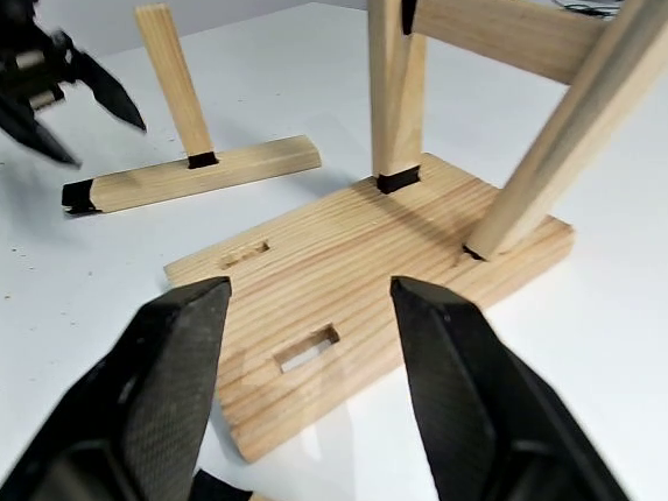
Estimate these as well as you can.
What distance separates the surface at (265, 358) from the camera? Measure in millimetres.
176 millimetres.
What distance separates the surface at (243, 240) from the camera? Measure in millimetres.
246 millimetres.
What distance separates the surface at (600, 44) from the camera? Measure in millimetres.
136 millimetres.
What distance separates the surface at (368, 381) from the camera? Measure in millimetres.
182 millimetres.
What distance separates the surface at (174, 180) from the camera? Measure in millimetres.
318 millimetres.
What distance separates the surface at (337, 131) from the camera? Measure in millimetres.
403 millimetres.
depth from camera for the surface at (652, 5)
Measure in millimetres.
119 millimetres.
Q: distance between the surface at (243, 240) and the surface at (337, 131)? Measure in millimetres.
213 millimetres.
